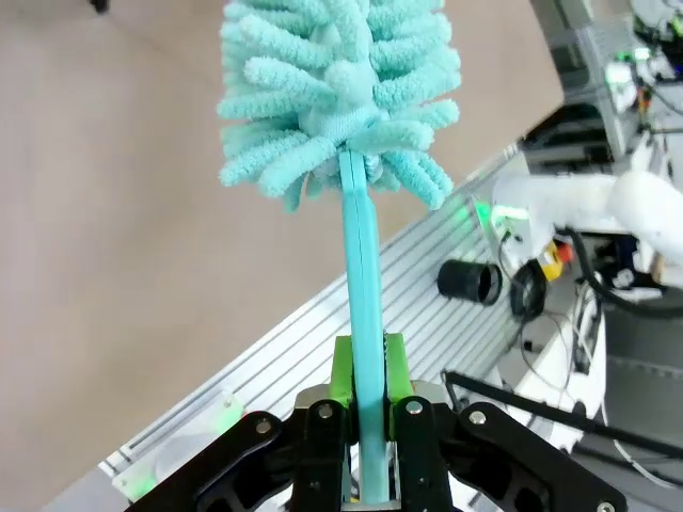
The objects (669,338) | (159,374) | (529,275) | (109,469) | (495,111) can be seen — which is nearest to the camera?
(159,374)

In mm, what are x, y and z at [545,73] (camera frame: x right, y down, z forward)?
(438, -409, 688)

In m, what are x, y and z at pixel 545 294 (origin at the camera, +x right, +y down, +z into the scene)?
(0.538, 0.087, 0.930)

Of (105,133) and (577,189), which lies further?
(577,189)

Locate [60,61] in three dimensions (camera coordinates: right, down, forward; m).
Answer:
(-0.263, -0.187, 0.255)

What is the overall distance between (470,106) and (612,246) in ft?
6.985

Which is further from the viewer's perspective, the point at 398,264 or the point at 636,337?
the point at 636,337

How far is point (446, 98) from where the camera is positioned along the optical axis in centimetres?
52.0

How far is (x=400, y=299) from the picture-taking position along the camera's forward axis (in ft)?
2.274

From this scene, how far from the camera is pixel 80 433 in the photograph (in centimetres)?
29.7

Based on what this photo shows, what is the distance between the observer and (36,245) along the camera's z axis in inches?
10.61

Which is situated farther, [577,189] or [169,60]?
[577,189]

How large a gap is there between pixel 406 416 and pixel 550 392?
0.953 metres

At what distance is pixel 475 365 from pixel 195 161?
0.731 metres

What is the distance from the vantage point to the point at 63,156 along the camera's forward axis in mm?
275

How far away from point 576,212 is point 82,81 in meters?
0.801

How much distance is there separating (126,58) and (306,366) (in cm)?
49.3

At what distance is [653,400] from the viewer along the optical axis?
7.036ft

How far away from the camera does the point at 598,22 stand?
1.202 meters

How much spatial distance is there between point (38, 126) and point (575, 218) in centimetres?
84.1

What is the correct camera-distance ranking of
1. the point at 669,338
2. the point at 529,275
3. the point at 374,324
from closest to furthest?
the point at 374,324 < the point at 529,275 < the point at 669,338

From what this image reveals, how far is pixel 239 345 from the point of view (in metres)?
0.388

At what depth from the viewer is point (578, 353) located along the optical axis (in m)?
0.919
